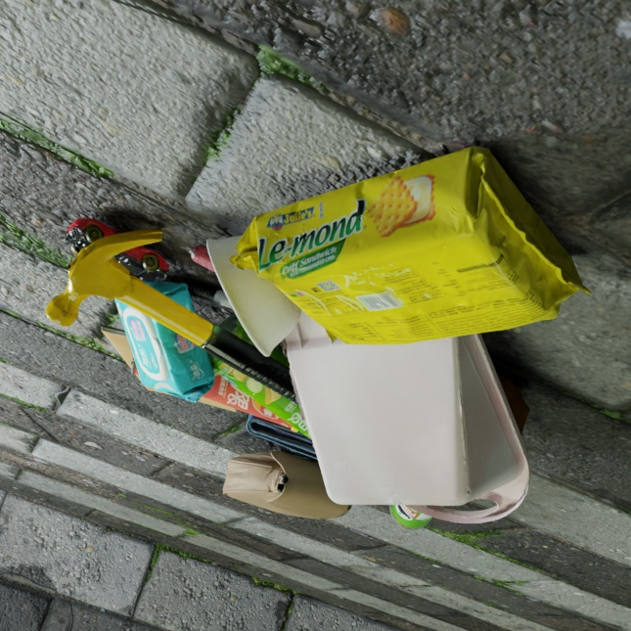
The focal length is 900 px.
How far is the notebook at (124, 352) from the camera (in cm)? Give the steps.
Endpoints: (103, 337), (246, 403)
Physical size ~ 21.7 cm
Size in the image = sqrt((246 - 103)**2 + (403 - 337)**2) = 157 px
Depth = focal length * physical size / size in the image = 900 * 21.7 / 157 = 124.4 cm
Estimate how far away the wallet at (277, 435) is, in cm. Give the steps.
Endpoints: (246, 423), (314, 451)
Physical size ~ 9.7 cm
Size in the image = sqrt((314 - 246)**2 + (451 - 423)**2) = 74 px
Depth = focal length * physical size / size in the image = 900 * 9.7 / 74 = 118.0 cm
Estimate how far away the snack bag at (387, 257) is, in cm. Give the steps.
Endpoints: (241, 269), (515, 184)
Physical size ~ 22.4 cm
Size in the image = sqrt((515 - 241)**2 + (269 - 184)**2) = 287 px
Depth = focal length * physical size / size in the image = 900 * 22.4 / 287 = 70.2 cm
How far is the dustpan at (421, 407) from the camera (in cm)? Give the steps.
Endpoints: (303, 416), (514, 416)
Physical size ~ 21.1 cm
Size in the image = 514 - 303 = 211 px
Depth = focal length * physical size / size in the image = 900 * 21.1 / 211 = 90.0 cm
